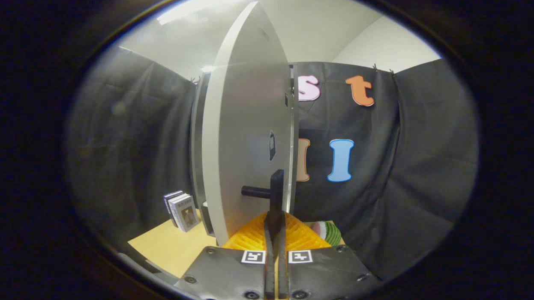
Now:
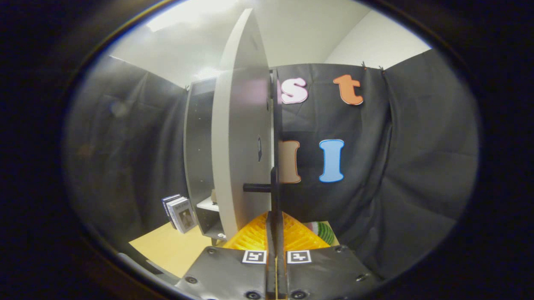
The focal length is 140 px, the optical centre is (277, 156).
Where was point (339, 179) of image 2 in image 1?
[347, 179]
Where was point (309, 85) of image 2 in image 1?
[321, 84]
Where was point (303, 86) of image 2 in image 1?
[315, 84]
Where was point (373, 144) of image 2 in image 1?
[381, 146]
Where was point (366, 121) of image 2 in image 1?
[375, 123]
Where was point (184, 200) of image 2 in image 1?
[187, 196]
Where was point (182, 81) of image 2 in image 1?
[188, 74]
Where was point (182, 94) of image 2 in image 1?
[188, 86]
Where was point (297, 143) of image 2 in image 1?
[307, 141]
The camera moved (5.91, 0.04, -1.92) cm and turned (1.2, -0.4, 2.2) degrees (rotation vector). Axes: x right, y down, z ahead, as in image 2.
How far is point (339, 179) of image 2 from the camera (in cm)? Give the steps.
Same point in image 1: (347, 179)
Lens distortion: too large to triangulate
Estimated depth ≈ 79.2 cm
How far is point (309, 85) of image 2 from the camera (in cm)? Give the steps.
Same point in image 1: (321, 84)
Lens distortion: too large to triangulate
Estimated depth ≈ 74.7 cm
